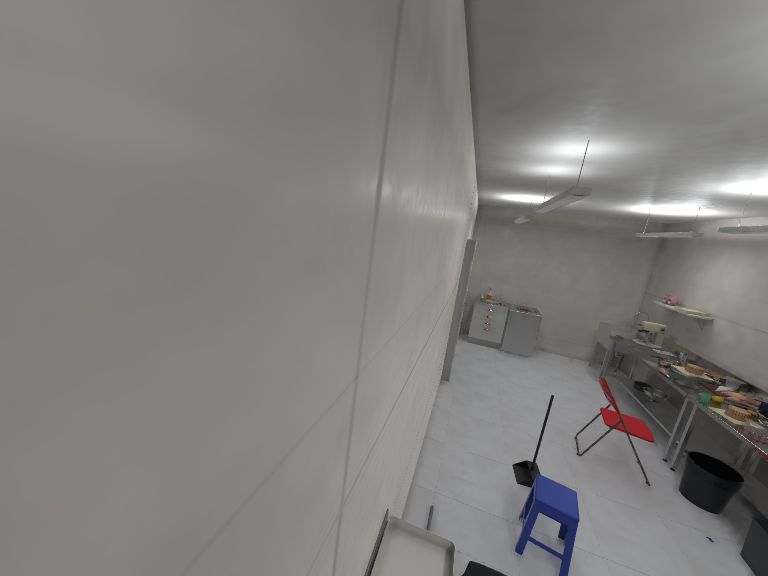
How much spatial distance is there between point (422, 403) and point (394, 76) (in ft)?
6.374

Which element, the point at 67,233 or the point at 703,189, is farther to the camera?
the point at 703,189

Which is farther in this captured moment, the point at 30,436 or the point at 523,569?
the point at 523,569

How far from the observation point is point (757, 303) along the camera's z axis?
3.089m

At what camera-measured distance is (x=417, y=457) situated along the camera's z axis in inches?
101.56

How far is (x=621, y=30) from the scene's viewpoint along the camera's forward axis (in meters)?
0.826

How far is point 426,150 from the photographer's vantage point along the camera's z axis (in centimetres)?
70.7

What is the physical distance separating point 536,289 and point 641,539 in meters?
4.075

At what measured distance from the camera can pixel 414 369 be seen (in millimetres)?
1262

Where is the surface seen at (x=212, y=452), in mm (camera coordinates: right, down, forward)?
(-133, 128, 223)

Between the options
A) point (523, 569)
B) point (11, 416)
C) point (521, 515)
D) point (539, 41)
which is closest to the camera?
point (11, 416)

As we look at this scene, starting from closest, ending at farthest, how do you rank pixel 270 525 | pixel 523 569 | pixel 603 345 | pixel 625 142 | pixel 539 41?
pixel 270 525 → pixel 539 41 → pixel 625 142 → pixel 523 569 → pixel 603 345

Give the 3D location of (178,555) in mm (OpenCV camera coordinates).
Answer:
(-150, 196, 211)

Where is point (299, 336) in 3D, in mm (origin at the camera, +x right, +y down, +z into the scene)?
(-91, 53, 312)

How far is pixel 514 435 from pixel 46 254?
3821 mm

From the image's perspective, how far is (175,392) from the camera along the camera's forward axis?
184 mm

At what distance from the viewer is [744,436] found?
7.442ft

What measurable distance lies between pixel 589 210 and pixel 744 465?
344.3 centimetres

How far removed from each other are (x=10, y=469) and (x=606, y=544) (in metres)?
3.244

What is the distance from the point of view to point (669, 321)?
14.299 ft

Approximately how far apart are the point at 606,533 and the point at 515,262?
4.319m

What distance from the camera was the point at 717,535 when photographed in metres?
2.311
